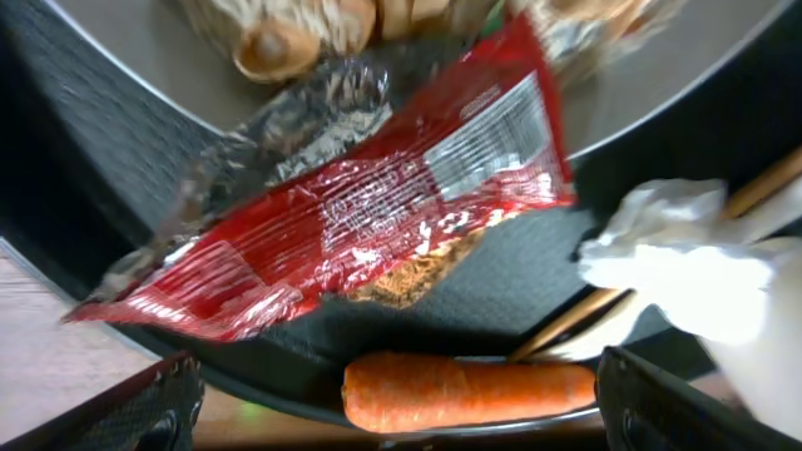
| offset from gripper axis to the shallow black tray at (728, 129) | right: 116 millimetres / up: 40 millimetres |
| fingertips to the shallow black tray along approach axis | 72 millimetres |
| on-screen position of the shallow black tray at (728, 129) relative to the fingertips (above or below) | above |
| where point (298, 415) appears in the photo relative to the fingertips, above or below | below |
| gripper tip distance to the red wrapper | 49 millimetres |
